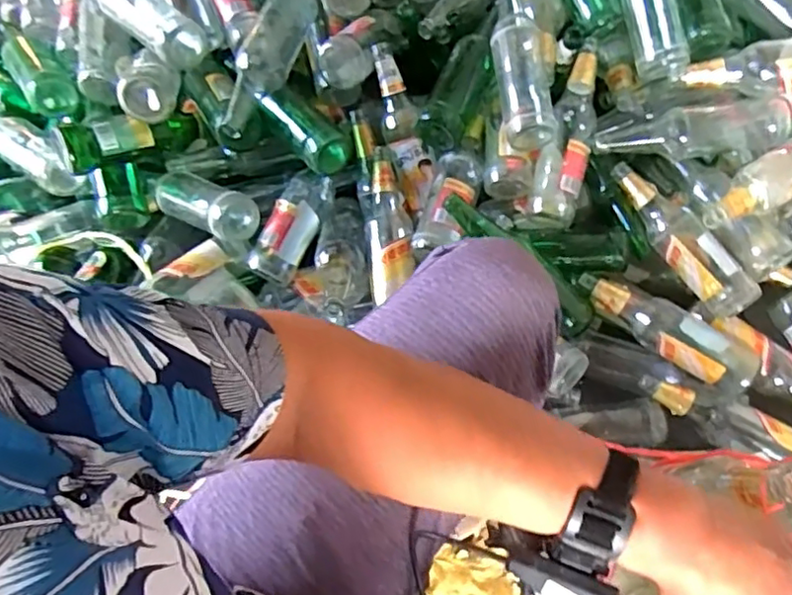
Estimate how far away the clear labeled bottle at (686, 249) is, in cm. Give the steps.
Opposite edges: (615, 165), (743, 310)
Actual size ~ 28.0 cm
Apparent size = sqrt((743 - 615)**2 + (310 - 165)**2) = 193 px
Focal length ~ 620 px
Depth = focal length * actual size / apparent size = 620 * 28.0 / 193 = 89.9 cm
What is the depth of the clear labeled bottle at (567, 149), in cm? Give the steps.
Opposite edges: (591, 46), (547, 223)
Actual size ~ 26.2 cm
Apparent size = sqrt((591 - 547)**2 + (223 - 46)**2) = 182 px
Depth = focal length * actual size / apparent size = 620 * 26.2 / 182 = 89.3 cm
